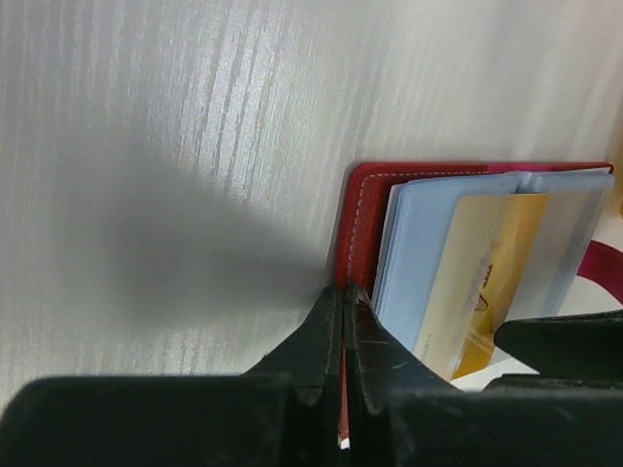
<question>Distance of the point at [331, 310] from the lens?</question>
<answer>119 mm</answer>
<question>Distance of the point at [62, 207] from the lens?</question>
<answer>95 mm</answer>
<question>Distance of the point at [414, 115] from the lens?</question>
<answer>134 mm</answer>
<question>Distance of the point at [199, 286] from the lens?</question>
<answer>120 mm</answer>
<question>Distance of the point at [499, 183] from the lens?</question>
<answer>158 mm</answer>
